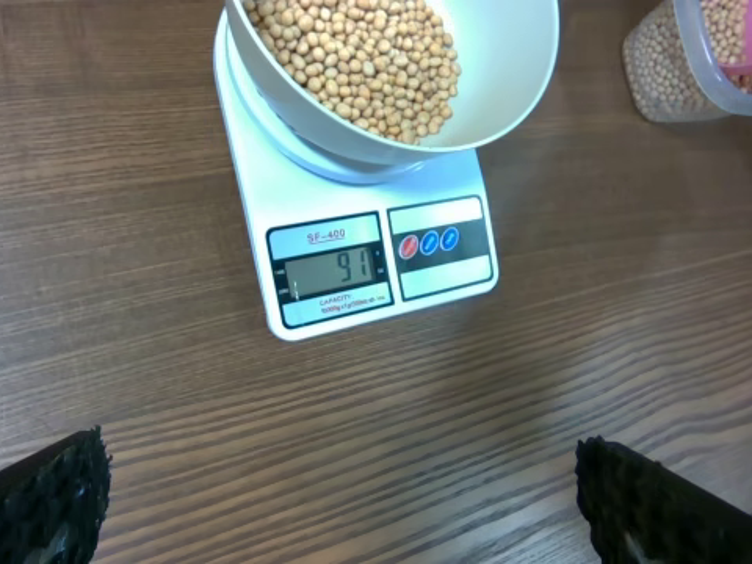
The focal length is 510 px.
Relative to the gripper, where exactly is the smooth white bowl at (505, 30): left/right, above/below, ahead/behind (millimetres)? Return JSON. Use signs: + is right and down and forward.
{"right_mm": 82, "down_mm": -75, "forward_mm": 240}
What distance separates the scale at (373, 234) from the camera (millimetres)? Return JSON.
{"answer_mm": 294}
how much do we shift the wrist sideways to center the fingers on the scale
In millimetres, please. Return JSON. Positive means right.
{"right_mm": 10}
